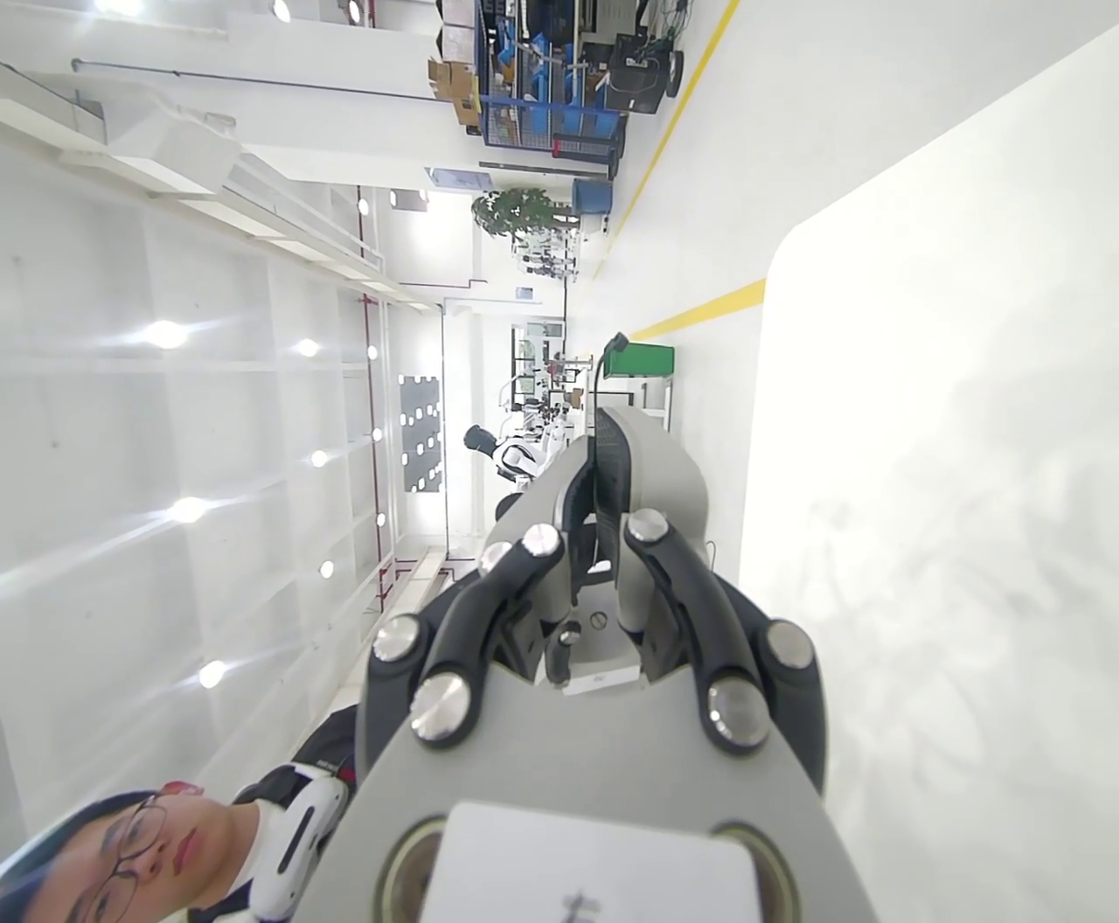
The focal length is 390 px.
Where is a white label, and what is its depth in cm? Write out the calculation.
Location: (507, 864)
Opposite edges: (436, 862), (752, 862)
Size in the image = 752 - 436 = 316 px
Real size: about 3.6 cm
Depth = focal length * real size / size in the image = 390 * 3.6 / 316 = 4.4 cm
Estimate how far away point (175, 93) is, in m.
4.129
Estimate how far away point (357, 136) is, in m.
4.464
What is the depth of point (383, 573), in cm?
783.7
